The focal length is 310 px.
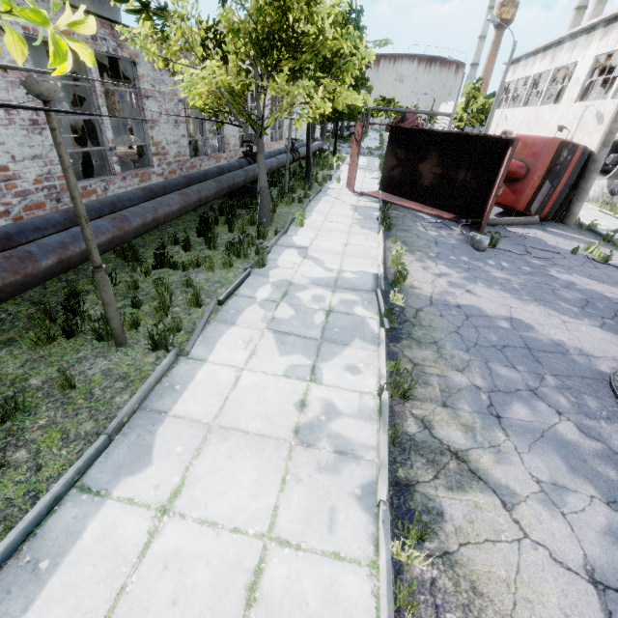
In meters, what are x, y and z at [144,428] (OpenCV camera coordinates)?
(-1.94, 1.40, 3.63)

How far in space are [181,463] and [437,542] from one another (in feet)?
8.74

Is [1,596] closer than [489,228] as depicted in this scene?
Yes

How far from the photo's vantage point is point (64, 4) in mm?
7348

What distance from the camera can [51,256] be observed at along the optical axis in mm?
4695

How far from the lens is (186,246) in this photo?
7945mm

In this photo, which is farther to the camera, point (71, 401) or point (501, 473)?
point (71, 401)

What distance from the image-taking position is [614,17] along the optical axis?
63.5ft

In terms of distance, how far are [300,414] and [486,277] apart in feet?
21.9

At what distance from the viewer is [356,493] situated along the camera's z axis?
319cm

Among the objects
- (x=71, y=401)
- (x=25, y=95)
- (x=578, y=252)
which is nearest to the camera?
(x=71, y=401)

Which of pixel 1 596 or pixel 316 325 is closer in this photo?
pixel 1 596

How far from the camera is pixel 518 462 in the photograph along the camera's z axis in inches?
143

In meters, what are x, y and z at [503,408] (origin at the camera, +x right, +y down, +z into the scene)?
(2.72, 1.40, 4.32)

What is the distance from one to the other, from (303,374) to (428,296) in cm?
385

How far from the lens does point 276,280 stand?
7.06m

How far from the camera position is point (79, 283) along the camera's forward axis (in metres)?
6.28

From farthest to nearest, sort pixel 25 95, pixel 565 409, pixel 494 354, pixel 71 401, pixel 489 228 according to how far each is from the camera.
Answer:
pixel 489 228 → pixel 25 95 → pixel 494 354 → pixel 565 409 → pixel 71 401

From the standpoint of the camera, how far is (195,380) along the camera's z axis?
4.32 m

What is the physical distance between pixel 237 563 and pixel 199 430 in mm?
1454

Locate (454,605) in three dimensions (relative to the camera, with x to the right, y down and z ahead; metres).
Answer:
(1.18, 2.41, 2.50)

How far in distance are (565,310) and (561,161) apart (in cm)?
936

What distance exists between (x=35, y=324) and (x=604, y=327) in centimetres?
1065
